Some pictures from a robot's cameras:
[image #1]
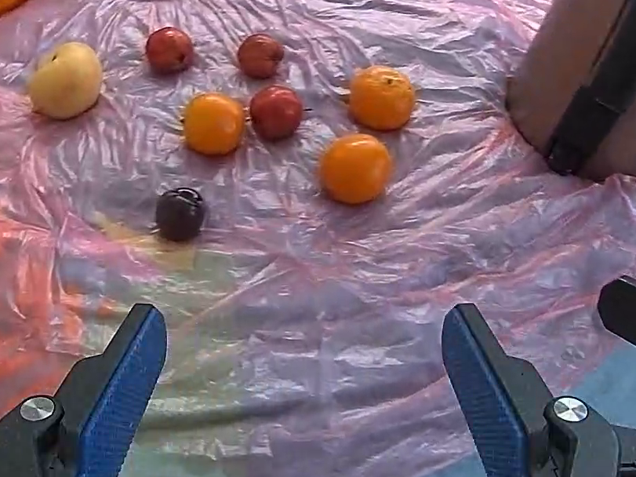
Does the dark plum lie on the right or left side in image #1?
left

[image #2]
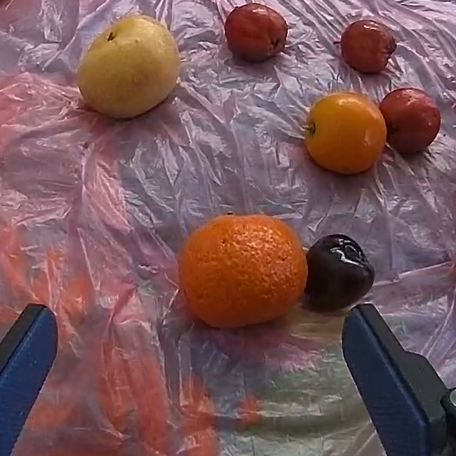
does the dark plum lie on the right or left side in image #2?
right

